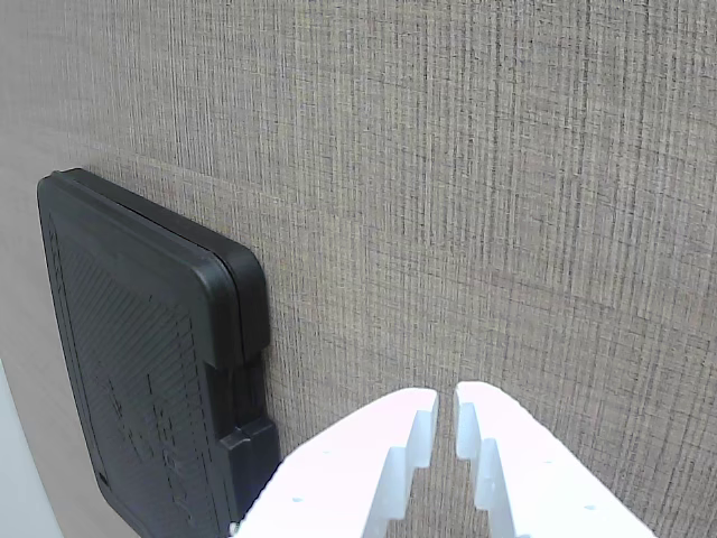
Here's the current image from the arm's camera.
Give me the depth of the point at (687, 34). I need it in metres. Number only.

0.085

